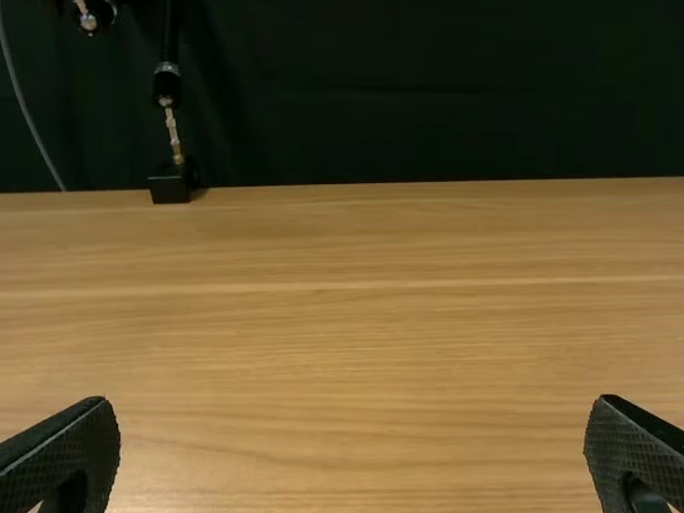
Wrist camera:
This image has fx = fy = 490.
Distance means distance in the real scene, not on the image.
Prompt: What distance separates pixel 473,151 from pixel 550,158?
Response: around 0.108 m

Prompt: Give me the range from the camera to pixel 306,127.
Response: around 0.678 m

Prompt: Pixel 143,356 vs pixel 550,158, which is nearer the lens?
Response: pixel 143,356

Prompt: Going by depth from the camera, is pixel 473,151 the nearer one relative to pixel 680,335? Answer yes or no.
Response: no

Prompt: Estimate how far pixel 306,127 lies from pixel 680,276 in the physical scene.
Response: around 0.476 m

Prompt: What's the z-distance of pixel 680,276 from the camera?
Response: around 0.411 m

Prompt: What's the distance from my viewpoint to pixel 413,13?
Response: around 0.602 m

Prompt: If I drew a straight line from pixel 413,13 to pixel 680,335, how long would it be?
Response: around 0.471 m

